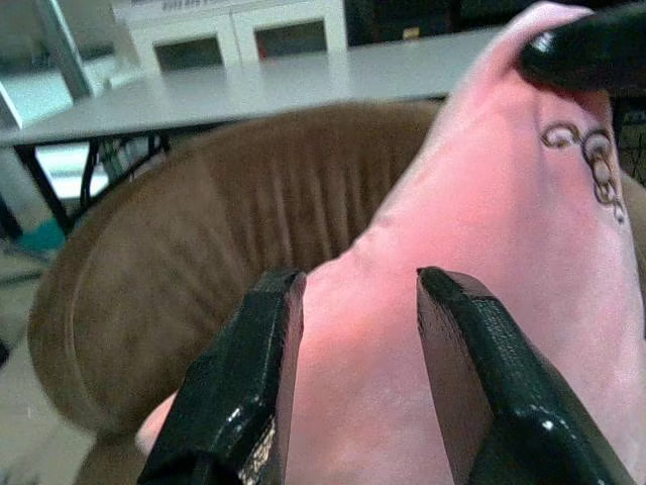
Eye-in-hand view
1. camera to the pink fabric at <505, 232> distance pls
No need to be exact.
0.18 meters
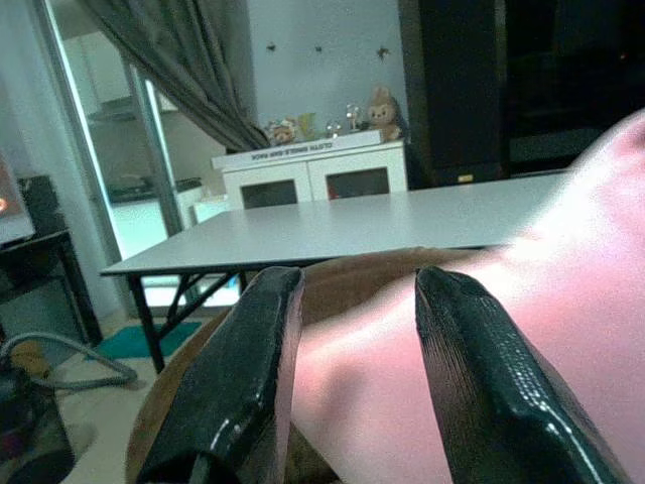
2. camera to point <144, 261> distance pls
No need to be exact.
1.03 meters
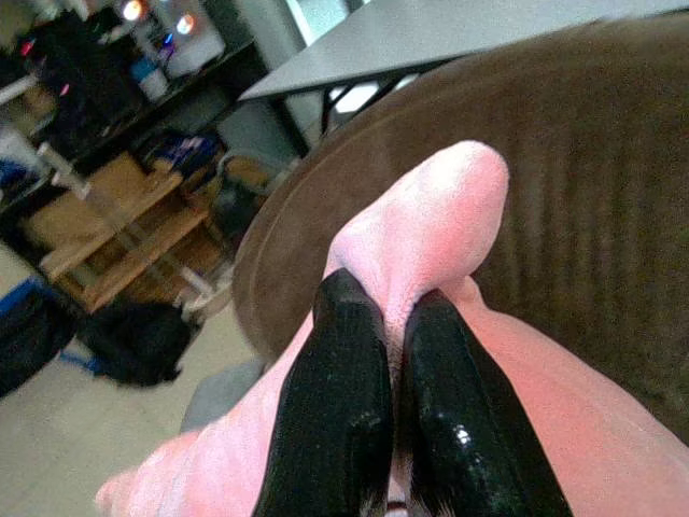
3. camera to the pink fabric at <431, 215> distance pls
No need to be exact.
0.08 meters
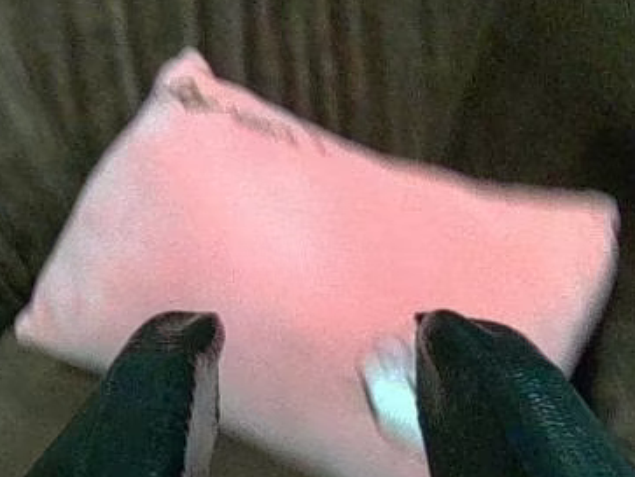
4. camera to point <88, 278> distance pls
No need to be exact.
0.53 meters
